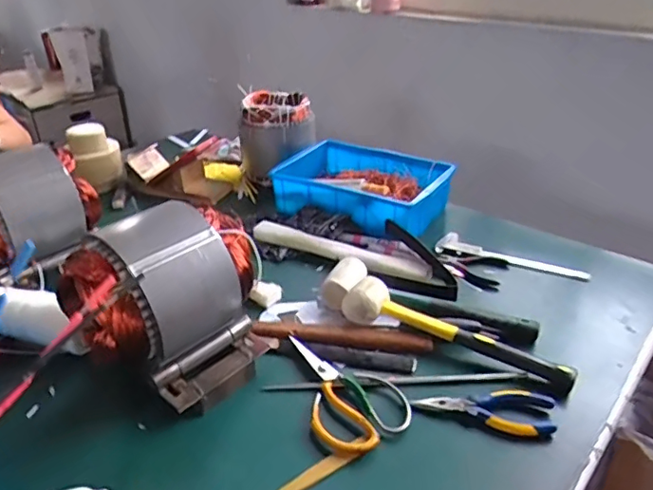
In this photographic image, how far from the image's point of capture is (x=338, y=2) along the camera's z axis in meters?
1.67

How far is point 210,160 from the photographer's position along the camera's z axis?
127.0 centimetres

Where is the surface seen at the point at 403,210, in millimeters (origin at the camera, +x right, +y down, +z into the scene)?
(127, -57, 882)

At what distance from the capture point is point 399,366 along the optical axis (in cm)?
65.4

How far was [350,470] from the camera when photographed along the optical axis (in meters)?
0.53

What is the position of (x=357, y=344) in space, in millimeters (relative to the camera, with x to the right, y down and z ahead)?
(39, 126, 684)

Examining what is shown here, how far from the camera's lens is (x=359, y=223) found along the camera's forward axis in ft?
3.06

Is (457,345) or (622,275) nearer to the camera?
(457,345)

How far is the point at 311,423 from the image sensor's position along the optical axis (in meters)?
0.57

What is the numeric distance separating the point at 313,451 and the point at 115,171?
814 millimetres

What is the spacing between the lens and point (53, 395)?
61.7 cm

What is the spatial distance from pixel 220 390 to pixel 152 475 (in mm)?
107

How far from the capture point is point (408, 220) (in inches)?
35.23

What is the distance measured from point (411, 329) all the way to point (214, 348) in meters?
0.25

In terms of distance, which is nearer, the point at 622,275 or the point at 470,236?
the point at 622,275

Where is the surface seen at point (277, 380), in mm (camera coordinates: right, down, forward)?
(-58, 160, 639)

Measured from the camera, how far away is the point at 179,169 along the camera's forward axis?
109.7 cm

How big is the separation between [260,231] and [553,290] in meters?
0.48

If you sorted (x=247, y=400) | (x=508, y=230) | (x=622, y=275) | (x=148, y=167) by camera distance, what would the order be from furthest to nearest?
(x=148, y=167)
(x=508, y=230)
(x=622, y=275)
(x=247, y=400)

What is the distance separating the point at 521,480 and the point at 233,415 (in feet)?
1.00

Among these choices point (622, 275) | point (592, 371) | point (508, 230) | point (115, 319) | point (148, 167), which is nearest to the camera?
point (115, 319)

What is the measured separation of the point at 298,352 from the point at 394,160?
535mm

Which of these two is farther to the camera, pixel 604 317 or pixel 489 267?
pixel 489 267
